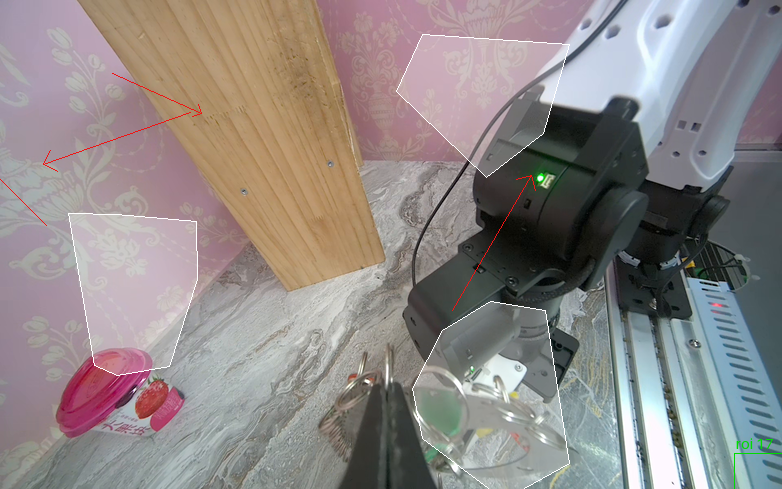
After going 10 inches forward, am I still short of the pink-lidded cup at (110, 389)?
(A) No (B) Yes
A
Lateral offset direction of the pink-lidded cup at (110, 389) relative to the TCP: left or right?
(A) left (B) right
A
